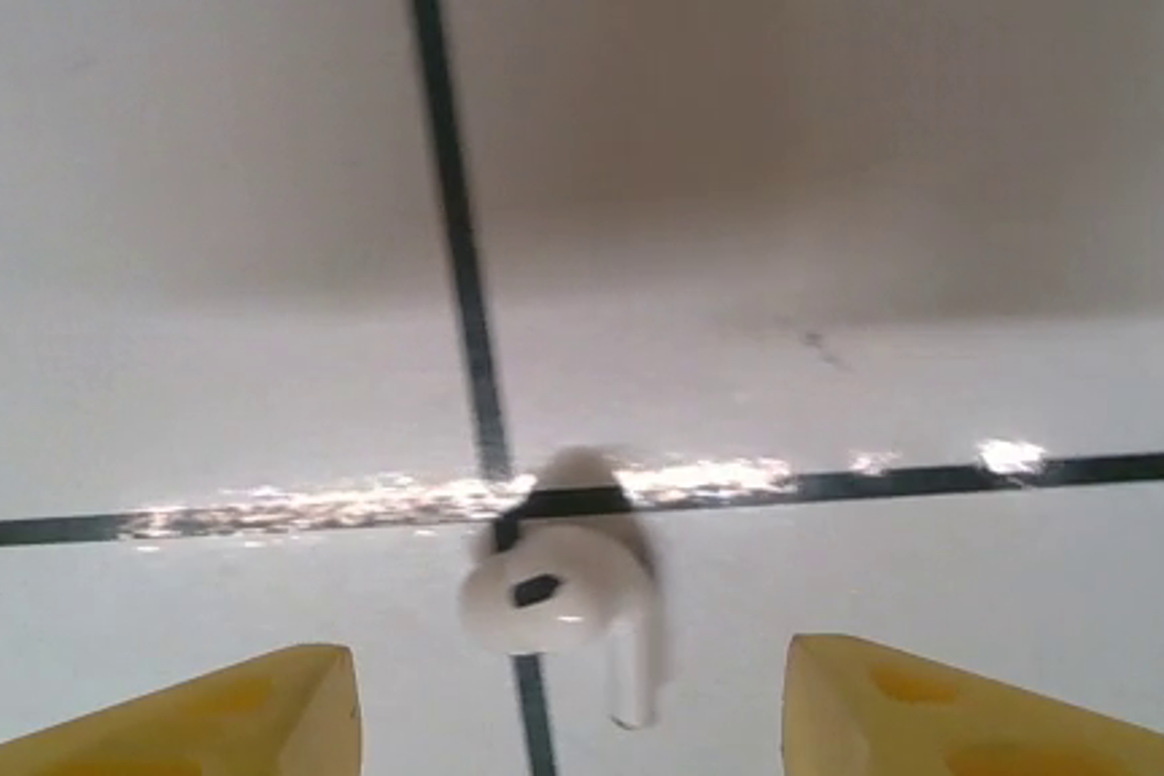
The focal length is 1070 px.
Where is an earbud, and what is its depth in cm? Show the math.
Pixel: (567, 588)
Edge pixels: (559, 651), (621, 544)
Span in the image = √((621 − 559)² + (651 − 544)²) = 124 px
Physical span ≈ 1.5 cm
Depth = focal length × physical span / span in the image = 1070 × 1.5 / 124 = 12.9 cm
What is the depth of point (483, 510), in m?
0.136
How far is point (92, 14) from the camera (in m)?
0.119
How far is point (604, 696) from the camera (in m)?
0.144
